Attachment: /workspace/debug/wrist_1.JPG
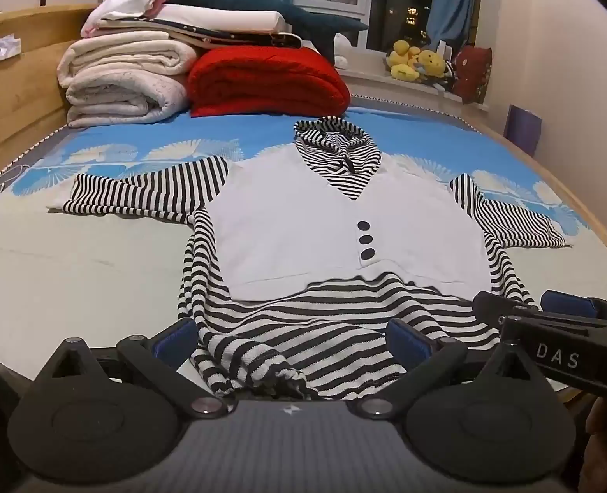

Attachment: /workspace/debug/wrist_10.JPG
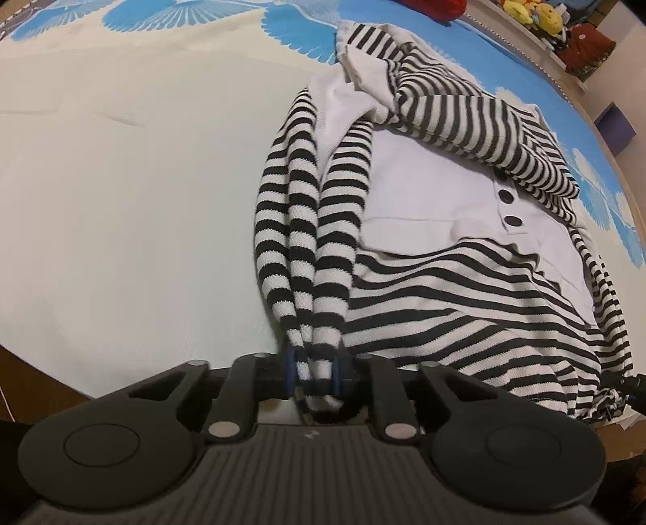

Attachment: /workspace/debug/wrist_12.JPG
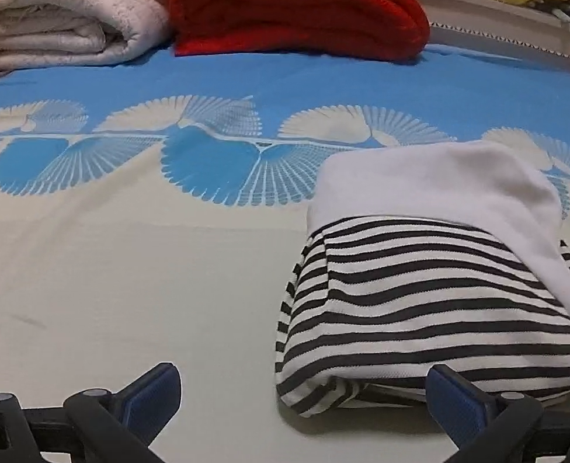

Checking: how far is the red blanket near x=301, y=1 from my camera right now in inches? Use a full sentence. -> The camera depth at the red blanket near x=301, y=1 is 32.5 inches.
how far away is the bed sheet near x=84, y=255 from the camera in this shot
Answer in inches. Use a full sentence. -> The distance from the camera to the bed sheet near x=84, y=255 comes out to 16.0 inches.
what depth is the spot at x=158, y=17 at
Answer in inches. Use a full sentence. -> The spot at x=158, y=17 appears at a camera distance of 34.6 inches.
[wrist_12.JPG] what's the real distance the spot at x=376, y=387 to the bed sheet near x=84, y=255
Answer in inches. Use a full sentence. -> The distance separating the spot at x=376, y=387 and the bed sheet near x=84, y=255 is roughly 12.2 inches.
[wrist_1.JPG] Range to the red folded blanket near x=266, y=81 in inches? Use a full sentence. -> From the lens, the red folded blanket near x=266, y=81 is about 33.8 inches away.
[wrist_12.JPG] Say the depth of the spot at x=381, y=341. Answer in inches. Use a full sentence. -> From the lens, the spot at x=381, y=341 is about 9.9 inches away.
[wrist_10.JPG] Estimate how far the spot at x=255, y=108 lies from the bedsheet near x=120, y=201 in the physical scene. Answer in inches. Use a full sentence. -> The real-world distance between the bedsheet near x=120, y=201 and the spot at x=255, y=108 is approximately 5.8 inches.
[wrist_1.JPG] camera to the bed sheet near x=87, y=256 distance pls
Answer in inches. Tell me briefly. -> The depth of the bed sheet near x=87, y=256 is 13.7 inches.
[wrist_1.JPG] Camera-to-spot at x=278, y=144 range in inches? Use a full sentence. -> The picture puts the spot at x=278, y=144 at a depth of 28.2 inches.
